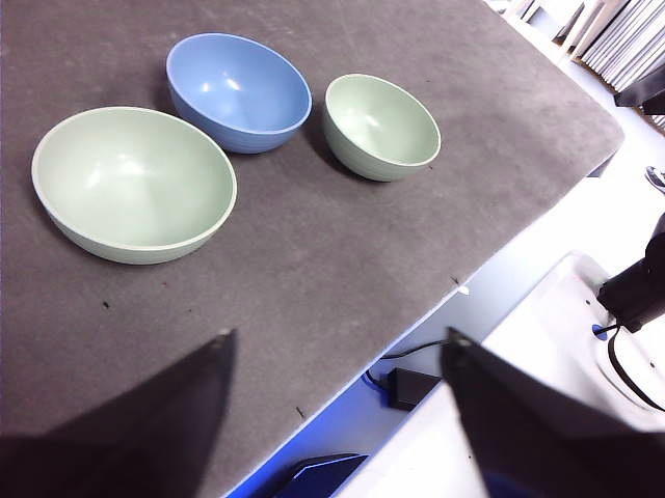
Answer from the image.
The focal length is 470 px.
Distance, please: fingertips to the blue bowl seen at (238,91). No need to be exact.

Approximately 44 centimeters.

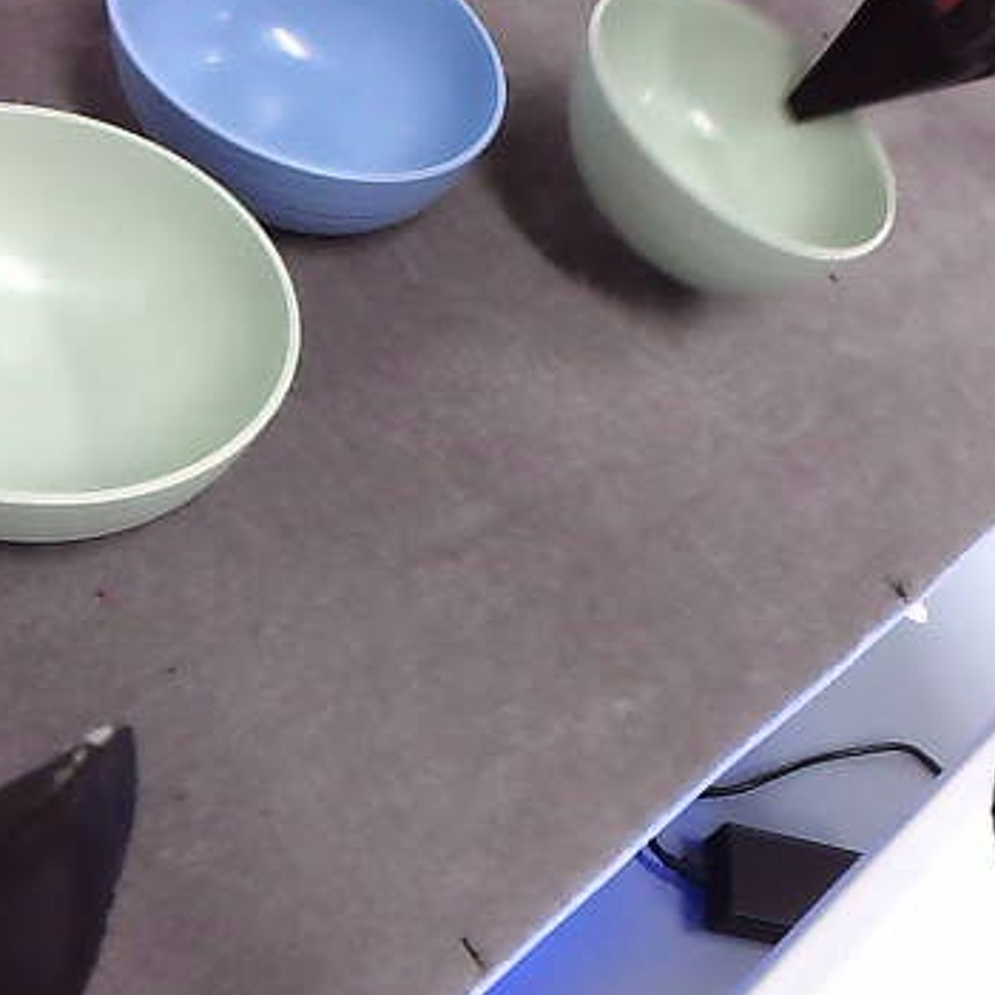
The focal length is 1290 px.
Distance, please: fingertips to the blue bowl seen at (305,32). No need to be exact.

Approximately 44 centimeters.

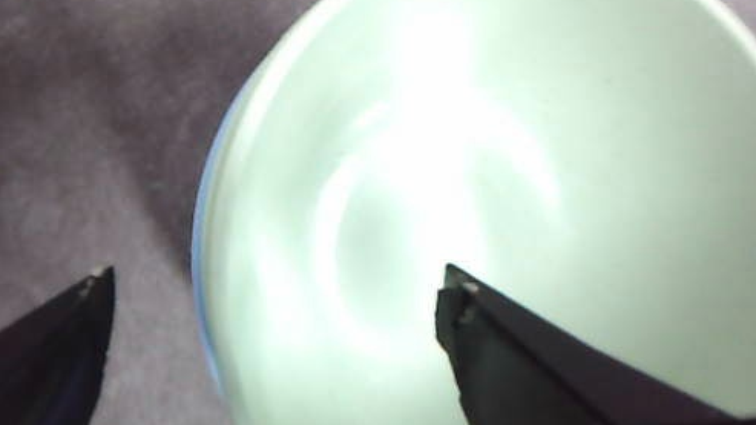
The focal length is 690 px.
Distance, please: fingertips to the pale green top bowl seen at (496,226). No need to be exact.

Approximately 11 centimeters.

